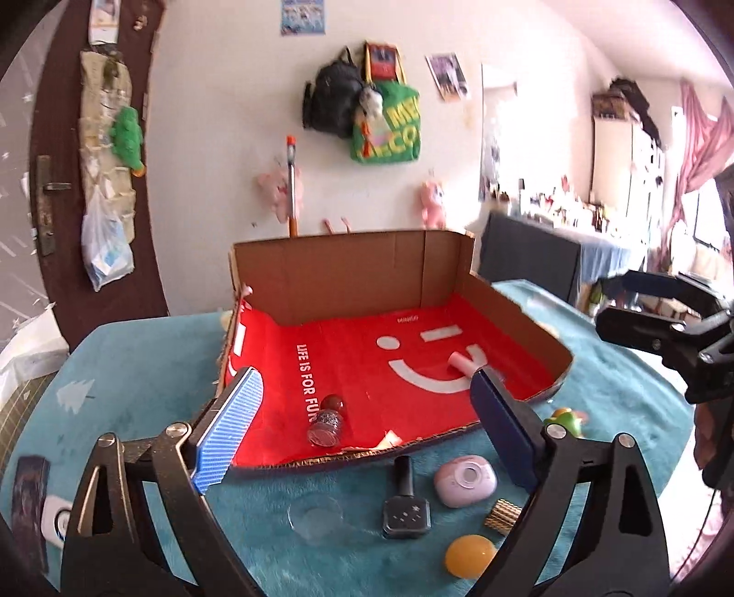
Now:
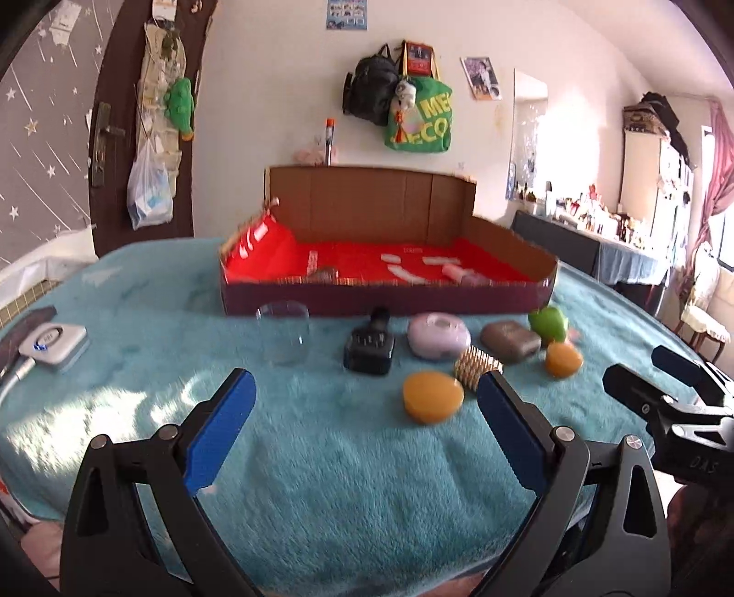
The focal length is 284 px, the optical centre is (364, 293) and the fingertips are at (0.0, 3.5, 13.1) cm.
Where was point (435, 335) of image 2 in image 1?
[465, 492]
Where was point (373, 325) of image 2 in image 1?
[402, 490]
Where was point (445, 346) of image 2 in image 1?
[475, 498]
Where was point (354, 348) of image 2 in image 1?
[395, 531]
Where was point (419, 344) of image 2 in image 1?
[449, 500]
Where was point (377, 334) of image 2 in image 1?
[411, 507]
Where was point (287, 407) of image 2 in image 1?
[348, 591]
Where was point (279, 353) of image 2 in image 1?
[314, 528]
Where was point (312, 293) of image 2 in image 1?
[331, 463]
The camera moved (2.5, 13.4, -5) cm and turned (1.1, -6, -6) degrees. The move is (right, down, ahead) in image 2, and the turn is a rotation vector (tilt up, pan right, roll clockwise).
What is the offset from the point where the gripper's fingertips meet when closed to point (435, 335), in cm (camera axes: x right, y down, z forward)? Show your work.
Same point in image 1: (465, 492)
Lens distortion: too large to triangulate
Depth: about 20.9 cm
Right of the camera: about 5.4 cm
Down from the camera: about 3.2 cm
Offset = (right, down, depth) - fingertips = (5.4, 3.2, 20.9) - (0.0, 3.5, 13.1) = (5.4, -0.3, 7.8) cm
Is that point where the fingertips would close? no
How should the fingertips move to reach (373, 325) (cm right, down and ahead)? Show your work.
Same point in image 1: (402, 490)
Lens distortion: too large to triangulate
Depth: about 22.8 cm
Right of the camera = (x - centre x) * depth / focal length = (373 - 364) * 22.8 / 284 = 0.7 cm
Down from the camera = (y - centre y) * depth / focal length = (325 - 293) * 22.8 / 284 = 2.6 cm
Offset = (right, down, depth) - fingertips = (0.7, 2.6, 22.8) - (0.0, 3.5, 13.1) = (0.7, -0.9, 9.7) cm
Is that point where the fingertips would close? no
